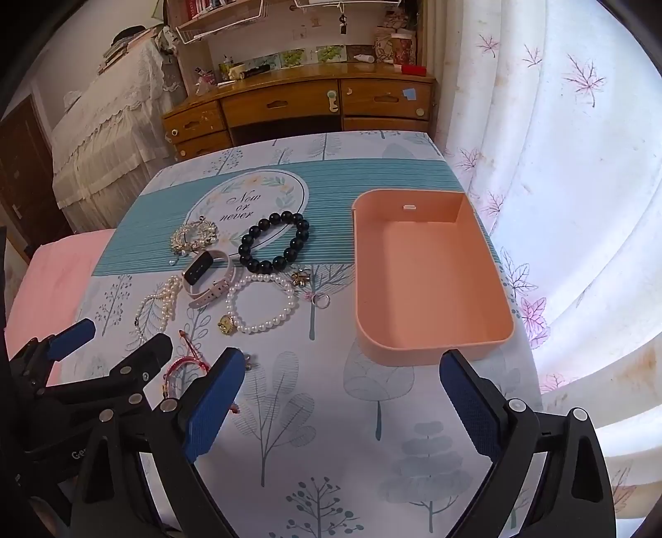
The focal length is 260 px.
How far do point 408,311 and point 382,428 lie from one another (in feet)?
0.361

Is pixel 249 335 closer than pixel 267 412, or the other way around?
pixel 267 412

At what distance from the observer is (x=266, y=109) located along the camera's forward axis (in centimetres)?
80.8

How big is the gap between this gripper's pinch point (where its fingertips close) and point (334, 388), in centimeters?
8.6

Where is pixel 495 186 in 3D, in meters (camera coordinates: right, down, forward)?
(0.347, -0.220, 0.466)

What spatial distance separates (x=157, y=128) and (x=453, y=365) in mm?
1490

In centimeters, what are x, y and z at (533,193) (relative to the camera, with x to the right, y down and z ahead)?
(27.9, -13.3, 27.4)

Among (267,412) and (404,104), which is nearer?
(267,412)

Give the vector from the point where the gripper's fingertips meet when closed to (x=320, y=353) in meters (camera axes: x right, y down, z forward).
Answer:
(-0.020, 0.024, 0.089)

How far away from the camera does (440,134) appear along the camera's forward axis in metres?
0.680

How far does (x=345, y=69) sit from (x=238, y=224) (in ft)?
2.984

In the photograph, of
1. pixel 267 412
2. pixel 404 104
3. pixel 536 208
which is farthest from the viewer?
pixel 404 104

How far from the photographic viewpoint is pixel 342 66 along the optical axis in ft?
2.716

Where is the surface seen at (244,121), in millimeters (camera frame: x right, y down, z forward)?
(-410, -688, 849)

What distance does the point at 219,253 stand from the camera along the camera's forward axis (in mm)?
279

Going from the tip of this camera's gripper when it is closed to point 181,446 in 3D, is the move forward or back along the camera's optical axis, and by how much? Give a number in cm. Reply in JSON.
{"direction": "back", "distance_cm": 8.1}

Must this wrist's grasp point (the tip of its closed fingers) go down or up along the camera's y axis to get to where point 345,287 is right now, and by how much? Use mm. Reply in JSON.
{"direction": "up", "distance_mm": 33}

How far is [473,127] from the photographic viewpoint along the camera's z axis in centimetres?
51.2

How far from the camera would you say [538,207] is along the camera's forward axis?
277 millimetres

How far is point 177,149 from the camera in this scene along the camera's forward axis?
0.932 m

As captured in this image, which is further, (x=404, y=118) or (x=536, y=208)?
(x=404, y=118)

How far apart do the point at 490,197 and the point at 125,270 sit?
74.5 centimetres

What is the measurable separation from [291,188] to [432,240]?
0.719 ft

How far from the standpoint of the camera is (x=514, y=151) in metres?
0.381

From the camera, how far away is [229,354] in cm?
9.6

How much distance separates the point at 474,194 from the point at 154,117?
1442 millimetres

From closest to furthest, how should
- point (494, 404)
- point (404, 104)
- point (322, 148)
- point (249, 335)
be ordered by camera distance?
point (494, 404), point (249, 335), point (322, 148), point (404, 104)
